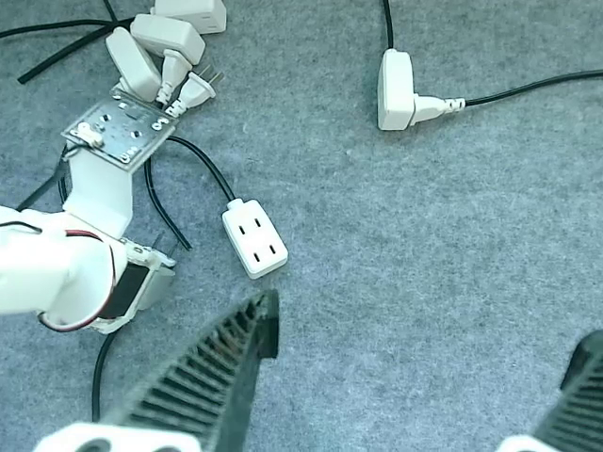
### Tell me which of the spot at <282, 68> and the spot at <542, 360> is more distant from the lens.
the spot at <282, 68>

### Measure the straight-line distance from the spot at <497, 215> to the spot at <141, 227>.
0.254 m

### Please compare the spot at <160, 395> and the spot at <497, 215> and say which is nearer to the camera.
the spot at <160, 395>

